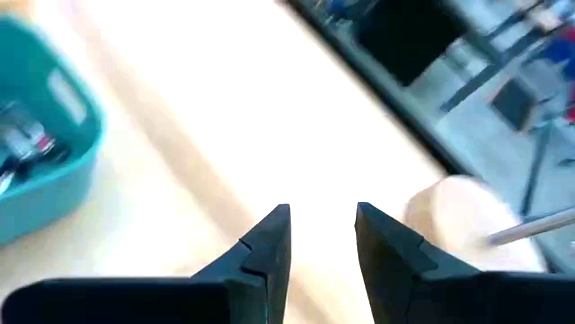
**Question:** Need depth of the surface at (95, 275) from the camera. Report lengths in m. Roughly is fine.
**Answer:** I'd estimate 0.16 metres.

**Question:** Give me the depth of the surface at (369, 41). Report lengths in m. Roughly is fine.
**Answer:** Estimated at 2.25 metres.

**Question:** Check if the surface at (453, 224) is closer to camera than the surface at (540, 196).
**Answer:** yes

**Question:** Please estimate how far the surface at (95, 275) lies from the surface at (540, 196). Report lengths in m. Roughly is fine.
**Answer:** roughly 3.00 metres

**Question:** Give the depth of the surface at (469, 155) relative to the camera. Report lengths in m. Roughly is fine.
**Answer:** 2.15 metres or so.

